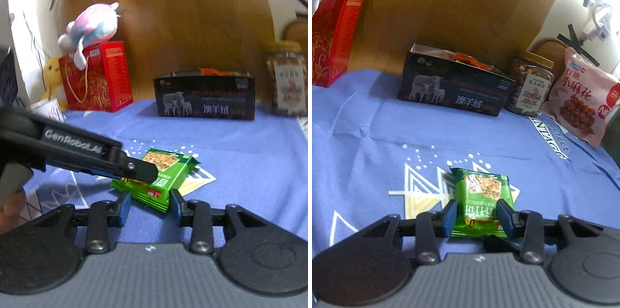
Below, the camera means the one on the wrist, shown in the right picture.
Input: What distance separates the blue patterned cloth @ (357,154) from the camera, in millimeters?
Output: 164 mm
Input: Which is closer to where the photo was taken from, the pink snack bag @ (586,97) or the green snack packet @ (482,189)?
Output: the green snack packet
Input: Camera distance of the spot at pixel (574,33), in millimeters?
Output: 362 mm
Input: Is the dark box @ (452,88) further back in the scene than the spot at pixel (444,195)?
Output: yes
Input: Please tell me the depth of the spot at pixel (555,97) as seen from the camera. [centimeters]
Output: 45.7 cm
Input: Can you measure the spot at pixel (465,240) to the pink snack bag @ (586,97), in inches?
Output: 18.7 in
